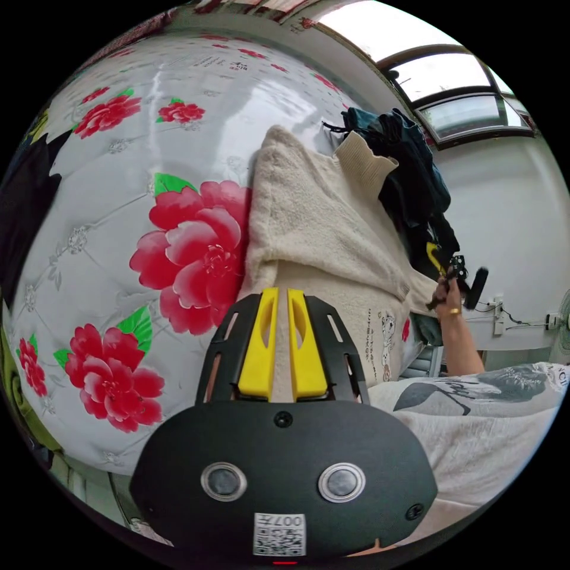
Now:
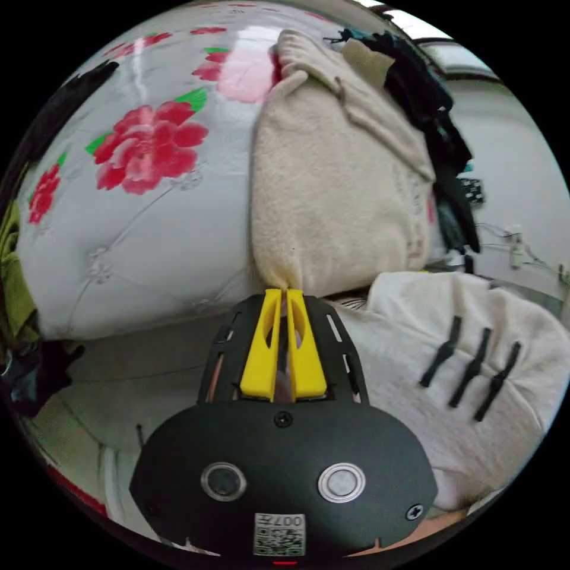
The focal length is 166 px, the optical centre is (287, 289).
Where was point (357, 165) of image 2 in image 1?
hidden
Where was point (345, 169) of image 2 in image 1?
hidden
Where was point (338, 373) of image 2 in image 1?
on the gripper
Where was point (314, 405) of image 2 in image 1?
on the gripper
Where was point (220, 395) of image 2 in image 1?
on the gripper
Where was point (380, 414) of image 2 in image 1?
on the gripper
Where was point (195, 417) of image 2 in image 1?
on the gripper
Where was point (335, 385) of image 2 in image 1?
on the gripper
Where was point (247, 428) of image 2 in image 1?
on the gripper
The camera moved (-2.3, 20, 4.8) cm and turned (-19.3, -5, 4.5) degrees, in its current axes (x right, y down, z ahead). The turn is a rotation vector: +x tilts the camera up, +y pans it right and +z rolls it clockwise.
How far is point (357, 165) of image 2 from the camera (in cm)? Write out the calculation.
Match in image 1: hidden, so can't triangulate
Depth by eye ≈ 18.8 cm
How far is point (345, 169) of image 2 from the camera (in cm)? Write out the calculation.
Match in image 1: hidden, so can't triangulate
Depth by eye ≈ 18.0 cm
